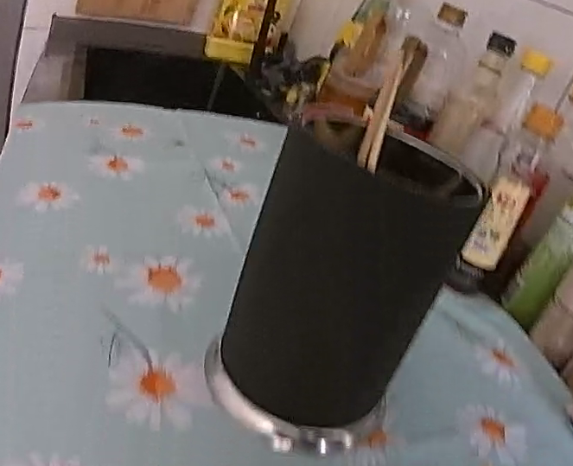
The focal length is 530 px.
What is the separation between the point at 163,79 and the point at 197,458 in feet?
3.179

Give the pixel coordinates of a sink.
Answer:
(163, 69)

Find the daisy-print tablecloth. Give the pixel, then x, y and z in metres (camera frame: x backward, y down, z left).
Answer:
(58, 264), at (-0.376, 0.015, 0.171)

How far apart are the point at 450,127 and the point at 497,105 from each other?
62mm

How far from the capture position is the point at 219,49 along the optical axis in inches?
44.17

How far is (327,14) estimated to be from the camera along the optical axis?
1.058 metres

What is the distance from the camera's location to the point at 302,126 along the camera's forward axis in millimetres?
246

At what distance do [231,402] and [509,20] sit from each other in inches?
22.84

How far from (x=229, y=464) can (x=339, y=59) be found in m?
0.617

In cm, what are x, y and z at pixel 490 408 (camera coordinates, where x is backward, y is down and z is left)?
(-36.4, 12.9, -15.3)

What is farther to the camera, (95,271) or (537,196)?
(537,196)

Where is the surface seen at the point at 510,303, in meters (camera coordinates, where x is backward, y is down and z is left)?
(-0.492, 0.064, -0.220)

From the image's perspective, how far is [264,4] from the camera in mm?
1087

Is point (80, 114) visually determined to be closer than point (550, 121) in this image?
No

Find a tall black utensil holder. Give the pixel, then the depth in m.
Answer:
[348, 273], 0.242 m

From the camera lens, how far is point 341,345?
10.26 inches

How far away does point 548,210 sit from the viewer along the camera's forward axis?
49.4 cm

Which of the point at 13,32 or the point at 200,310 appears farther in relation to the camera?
the point at 13,32

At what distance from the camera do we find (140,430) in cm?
26.9

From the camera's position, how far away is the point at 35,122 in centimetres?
59.6
